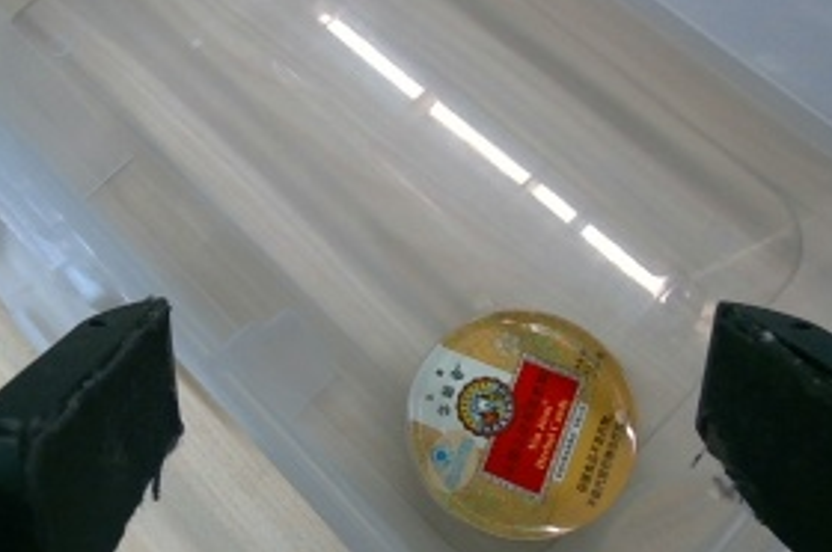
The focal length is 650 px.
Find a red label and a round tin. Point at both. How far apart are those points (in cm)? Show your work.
Red label: at (524, 446), depth ≈ 19.0 cm
Round tin: at (521, 399), depth ≈ 19.5 cm
Difference in the image plane ≈ 1.3 cm
Depth difference = 19.5 - 19.0 = 0.5 cm
Straight-line distance = √(difference in the image plane² + depth difference²) = √(1.3² + 0.5²) = 1.4 cm
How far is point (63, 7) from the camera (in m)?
0.279
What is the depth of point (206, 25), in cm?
27.2
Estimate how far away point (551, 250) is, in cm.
23.7
